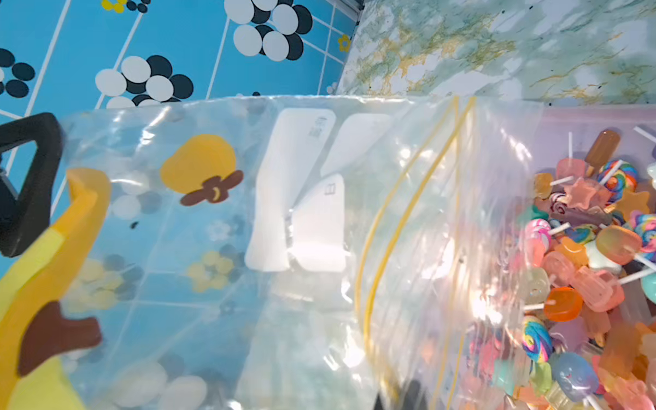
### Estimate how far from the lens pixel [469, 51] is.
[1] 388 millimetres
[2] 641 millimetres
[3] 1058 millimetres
[1] 388 millimetres

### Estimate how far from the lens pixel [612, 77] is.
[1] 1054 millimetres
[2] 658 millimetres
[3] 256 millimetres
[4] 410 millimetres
[3] 256 millimetres

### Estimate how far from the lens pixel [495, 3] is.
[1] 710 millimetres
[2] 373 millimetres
[2] 373 millimetres

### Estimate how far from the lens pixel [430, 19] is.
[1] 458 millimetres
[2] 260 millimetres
[1] 458 millimetres

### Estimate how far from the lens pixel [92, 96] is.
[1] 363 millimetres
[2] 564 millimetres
[2] 564 millimetres

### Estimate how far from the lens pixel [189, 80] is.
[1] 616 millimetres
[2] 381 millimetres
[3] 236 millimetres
[1] 616 millimetres

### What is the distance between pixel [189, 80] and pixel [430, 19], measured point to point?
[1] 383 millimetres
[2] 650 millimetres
[1] 383 millimetres

